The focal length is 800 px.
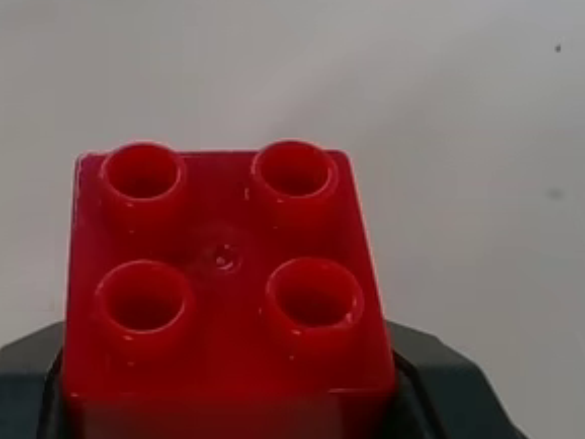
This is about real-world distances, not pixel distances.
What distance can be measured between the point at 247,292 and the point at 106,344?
0.015m

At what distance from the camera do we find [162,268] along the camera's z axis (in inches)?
2.98

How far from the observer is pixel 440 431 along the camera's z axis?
6.9 centimetres

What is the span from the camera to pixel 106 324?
72 millimetres

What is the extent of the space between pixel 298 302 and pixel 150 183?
21 millimetres

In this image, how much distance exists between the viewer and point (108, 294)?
0.073 meters

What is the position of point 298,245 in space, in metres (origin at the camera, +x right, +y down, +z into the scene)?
(0.000, 0.003, 0.084)

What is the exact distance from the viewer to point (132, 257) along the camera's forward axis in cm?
8.1

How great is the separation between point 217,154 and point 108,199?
0.58 inches

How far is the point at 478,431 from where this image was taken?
69 millimetres

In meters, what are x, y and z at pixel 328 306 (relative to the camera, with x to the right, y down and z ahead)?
(0.003, 0.009, 0.079)

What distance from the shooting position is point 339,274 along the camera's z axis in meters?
0.078

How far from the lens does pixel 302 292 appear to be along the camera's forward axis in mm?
79

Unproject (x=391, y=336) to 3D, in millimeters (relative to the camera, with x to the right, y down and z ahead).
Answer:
(10, 12, 85)

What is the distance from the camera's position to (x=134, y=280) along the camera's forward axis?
7.5 centimetres
